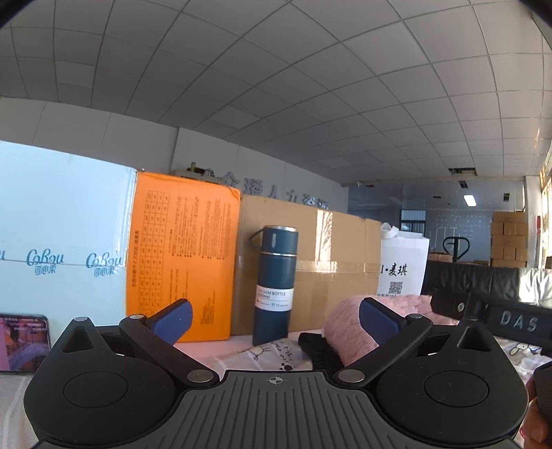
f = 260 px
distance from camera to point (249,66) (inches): 87.2
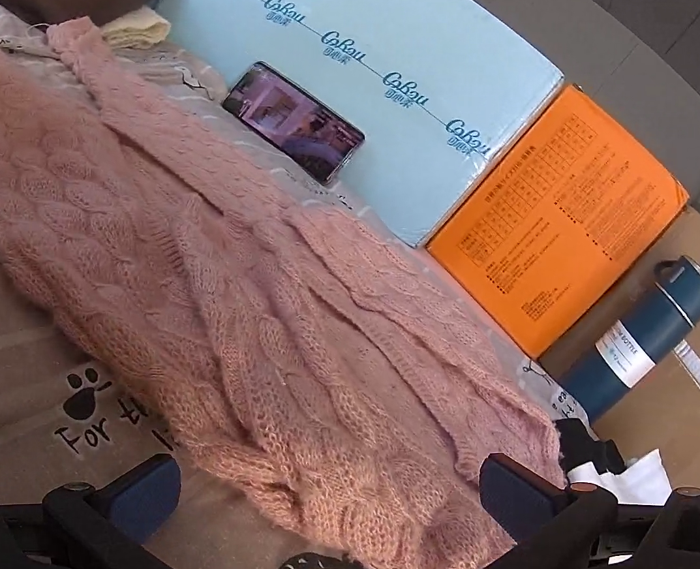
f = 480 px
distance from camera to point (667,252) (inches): 19.2
